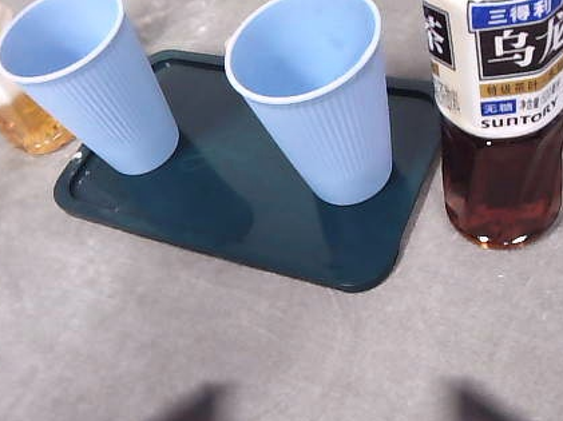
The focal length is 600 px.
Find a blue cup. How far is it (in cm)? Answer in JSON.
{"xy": [71, 48], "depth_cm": 40.5}
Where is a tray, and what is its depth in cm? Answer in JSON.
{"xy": [229, 198], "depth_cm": 41.1}
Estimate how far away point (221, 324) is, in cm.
36.7
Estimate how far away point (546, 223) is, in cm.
34.0
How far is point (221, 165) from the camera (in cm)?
42.8
